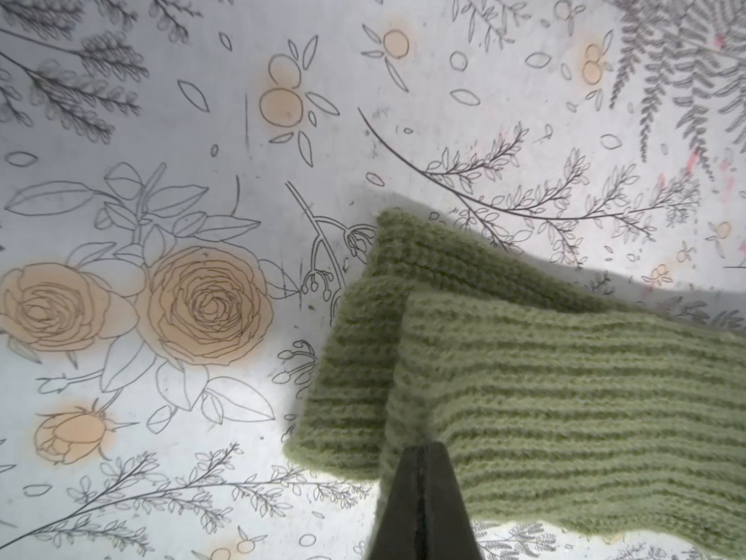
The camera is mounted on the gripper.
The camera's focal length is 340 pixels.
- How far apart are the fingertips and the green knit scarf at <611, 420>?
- about 92 millimetres
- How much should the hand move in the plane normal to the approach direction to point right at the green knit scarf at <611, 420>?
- right by 79 millimetres, then down by 30 millimetres
